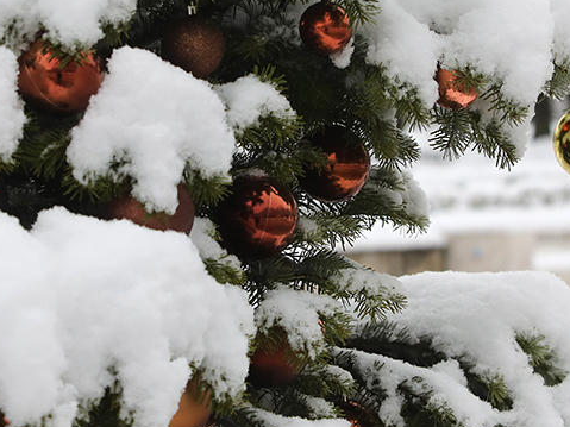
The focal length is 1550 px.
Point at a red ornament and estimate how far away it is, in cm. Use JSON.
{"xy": [58, 80], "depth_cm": 138.5}
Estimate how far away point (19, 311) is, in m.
1.212
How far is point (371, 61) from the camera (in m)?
1.547
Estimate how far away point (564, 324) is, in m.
1.843
